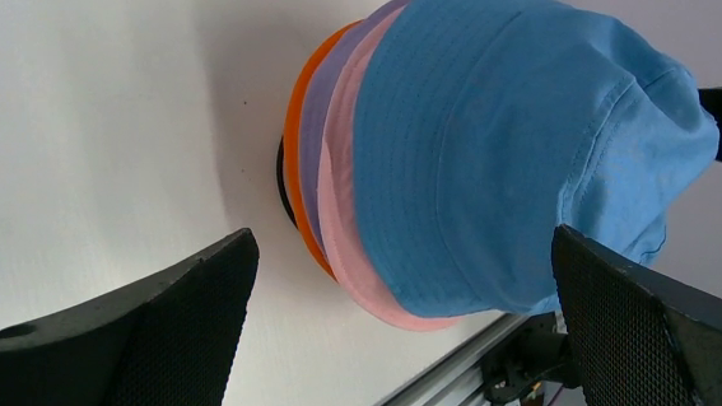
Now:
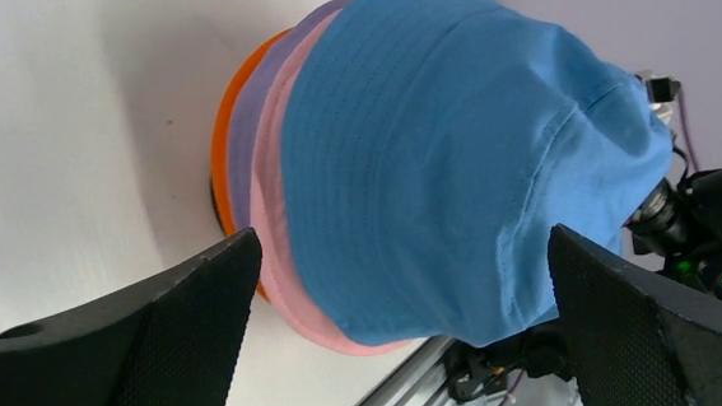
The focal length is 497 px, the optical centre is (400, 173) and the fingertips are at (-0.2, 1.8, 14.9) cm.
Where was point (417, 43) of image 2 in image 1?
[485, 26]
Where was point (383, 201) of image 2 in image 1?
[445, 166]
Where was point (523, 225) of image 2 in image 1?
[584, 182]
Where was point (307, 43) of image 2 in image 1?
[381, 28]
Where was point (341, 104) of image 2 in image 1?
[410, 78]
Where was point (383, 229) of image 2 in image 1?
[442, 193]
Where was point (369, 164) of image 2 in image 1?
[434, 133]
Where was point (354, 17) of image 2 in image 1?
[426, 3]
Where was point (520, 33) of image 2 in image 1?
[580, 20]
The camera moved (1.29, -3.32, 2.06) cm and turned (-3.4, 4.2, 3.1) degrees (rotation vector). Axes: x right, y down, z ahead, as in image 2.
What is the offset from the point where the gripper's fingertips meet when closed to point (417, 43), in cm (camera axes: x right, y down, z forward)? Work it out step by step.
Same point in image 1: (485, 26)
Lens distortion: small
Corrected for the turn = (485, 26) rotated by (3.4, -4.2, -3.1) degrees = (440, -9)
Parallax in y = -9 - 43 = -52 px
Pixels from centre = -9 - 173 = -182 px
Depth = (focal length * move down - pixels from centre * move ahead) / parallax = (497 * (-3.32) - (-182) * 2.06) / (-52) = (-1650.04 - (-374.92)) / (-52) = -1275.12 / (-52) = 24.5 cm
Right of the camera = (x - centre x) * depth / focal length = (417 - 400) * 24.5 / 497 = 0.8 cm
Down from the camera = (y - centre y) * depth / focal length = (43 - 173) * 24.5 / 497 = -6.4 cm
Offset = (right, down, depth) - fingertips = (0.8, -6.4, 24.5) - (-0.2, 1.8, 14.9) = (1.0, -8.2, 9.6) cm
Between the fingers? no
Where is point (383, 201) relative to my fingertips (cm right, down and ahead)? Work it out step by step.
Same point in image 1: (445, 166)
Lens distortion: small
Corrected for the turn = (445, 166) rotated by (3.4, -4.2, -3.1) degrees = (407, 135)
Parallax in y = 135 - 201 = -66 px
Pixels from centre = 135 - 173 = -38 px
Depth = (focal length * move down - pixels from centre * move ahead) / parallax = (497 * (-3.32) - (-38) * 2.06) / (-66) = (-1650.04 - (-78.28)) / (-66) = -1571.76 / (-66) = 23.8 cm
Right of the camera = (x - centre x) * depth / focal length = (383 - 400) * 23.8 / 497 = -0.8 cm
Down from the camera = (y - centre y) * depth / focal length = (201 - 173) * 23.8 / 497 = 1.3 cm
Offset = (right, down, depth) - fingertips = (-0.8, 1.3, 23.8) - (-0.2, 1.8, 14.9) = (-0.6, -0.5, 8.9) cm
Between the fingers? no
